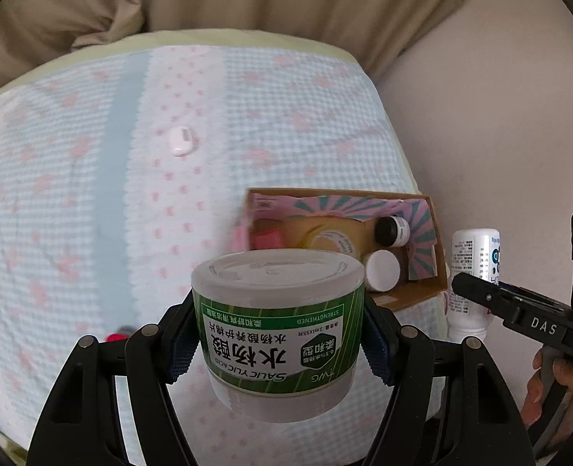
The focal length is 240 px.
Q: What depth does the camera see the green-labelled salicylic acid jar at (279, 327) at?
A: 0.069 m
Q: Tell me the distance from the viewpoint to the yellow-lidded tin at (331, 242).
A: 0.349 m
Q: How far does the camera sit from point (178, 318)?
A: 0.084 m
